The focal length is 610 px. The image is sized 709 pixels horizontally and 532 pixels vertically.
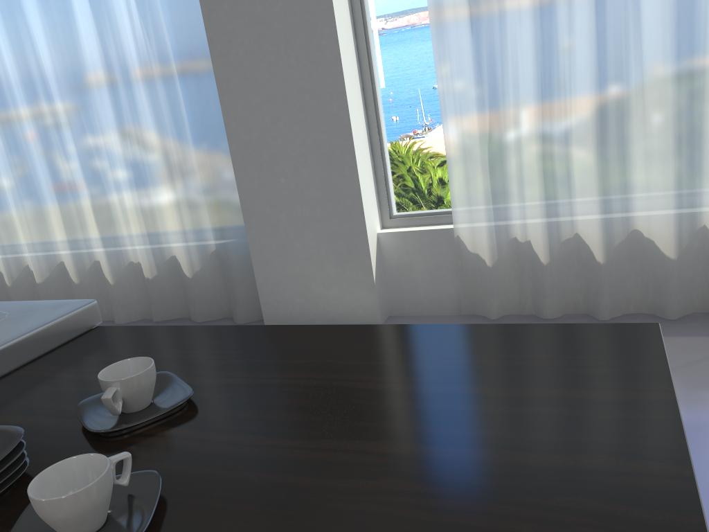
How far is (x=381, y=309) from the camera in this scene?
3.47 meters

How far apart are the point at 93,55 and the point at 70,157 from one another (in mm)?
716

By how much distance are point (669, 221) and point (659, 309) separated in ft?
1.45

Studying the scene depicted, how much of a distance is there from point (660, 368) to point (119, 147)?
3610 mm

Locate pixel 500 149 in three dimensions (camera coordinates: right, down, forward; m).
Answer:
(0.72, -0.57, 3.02)

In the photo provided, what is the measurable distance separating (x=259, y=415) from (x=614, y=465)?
44 cm

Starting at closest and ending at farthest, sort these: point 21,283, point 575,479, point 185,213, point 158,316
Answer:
point 575,479, point 185,213, point 158,316, point 21,283

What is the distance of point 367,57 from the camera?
3.28 metres

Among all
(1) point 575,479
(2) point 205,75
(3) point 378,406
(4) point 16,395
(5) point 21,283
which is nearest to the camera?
(1) point 575,479

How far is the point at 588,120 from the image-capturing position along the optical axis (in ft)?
9.18

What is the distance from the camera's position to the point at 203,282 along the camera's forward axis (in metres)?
3.88

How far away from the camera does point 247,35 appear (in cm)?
321

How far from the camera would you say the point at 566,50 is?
110 inches

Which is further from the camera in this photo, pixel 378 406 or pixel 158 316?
pixel 158 316

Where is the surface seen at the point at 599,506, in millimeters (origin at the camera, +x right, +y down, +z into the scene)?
(223, 218, 557)

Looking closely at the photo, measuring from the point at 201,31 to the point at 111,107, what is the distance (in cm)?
78

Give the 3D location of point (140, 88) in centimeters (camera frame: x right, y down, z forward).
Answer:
(-128, -106, 365)

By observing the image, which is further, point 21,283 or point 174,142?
point 21,283

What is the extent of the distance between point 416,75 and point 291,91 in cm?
66

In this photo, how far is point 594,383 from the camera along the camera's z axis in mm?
770

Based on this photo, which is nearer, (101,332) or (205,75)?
(101,332)

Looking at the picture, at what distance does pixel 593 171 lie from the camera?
285 centimetres

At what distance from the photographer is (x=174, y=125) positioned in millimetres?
3627
